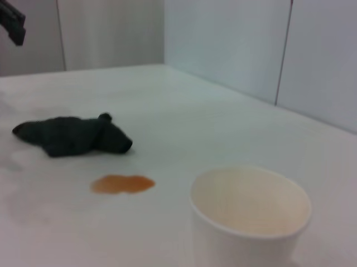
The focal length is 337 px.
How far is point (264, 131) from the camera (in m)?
0.498
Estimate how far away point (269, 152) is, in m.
0.431
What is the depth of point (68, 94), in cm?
62.3
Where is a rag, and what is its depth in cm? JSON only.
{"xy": [73, 135], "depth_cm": 38.9}
